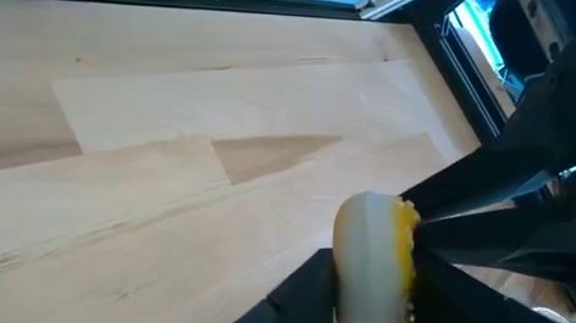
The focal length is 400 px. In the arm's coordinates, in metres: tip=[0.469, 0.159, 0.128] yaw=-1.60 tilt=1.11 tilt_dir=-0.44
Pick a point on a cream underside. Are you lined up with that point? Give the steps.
Cream underside: pixel (352, 268)
Where the gripper would land, going straight down: (378, 263)
Offset right in the image ≈ -0.013 m
Offset up in the image ≈ -0.006 m
Image right, in the arm's axes = (cos(yaw), sin(yaw)) = (cos(-1.60), sin(-1.60)) = (-0.029, -1.000)
Image up, in the arm's axes = (-sin(yaw), cos(yaw)) = (1.000, -0.029)
Move = offset right · image right + offset up · image up = -0.013 · (-0.029, -1.000) + (-0.006) · (1.000, -0.029) = (-0.006, 0.013) m
Target = tip + move = (0.469, 0.159) + (-0.006, 0.013) = (0.463, 0.172) m
Length of the move = √((-0.006)² + 0.013²) = 0.014 m
Lined up (within 0.02 m)? 0.014 < 0.02, so yes
